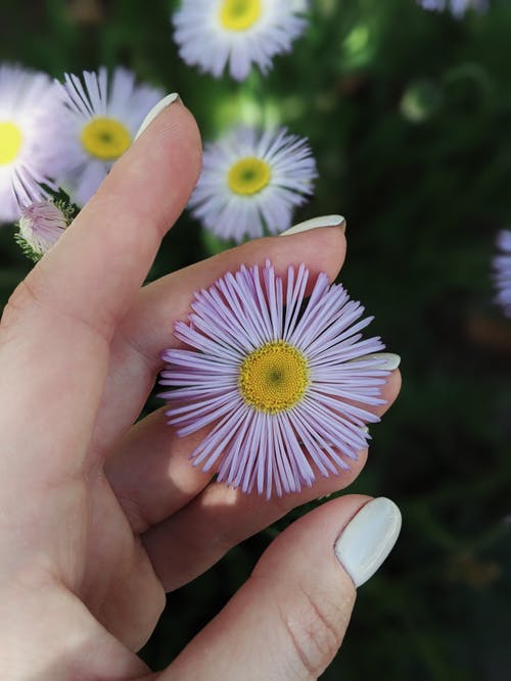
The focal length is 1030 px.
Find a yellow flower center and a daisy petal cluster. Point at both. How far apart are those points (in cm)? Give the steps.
Yellow flower center: at (274, 377), depth ~ 21.2 cm
Daisy petal cluster: at (273, 380), depth ~ 21.2 cm
Difference across the image ~ 0.1 cm
Depth difference = 21.2 - 21.2 = 0.0 cm
Total distance = sqrt(difference across the image**2 + depth difference**2) = sqrt(0.1**2 + 0.0**2) = 0.1 cm
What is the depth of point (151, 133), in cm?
18.7
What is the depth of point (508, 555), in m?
0.294
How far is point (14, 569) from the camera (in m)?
0.167
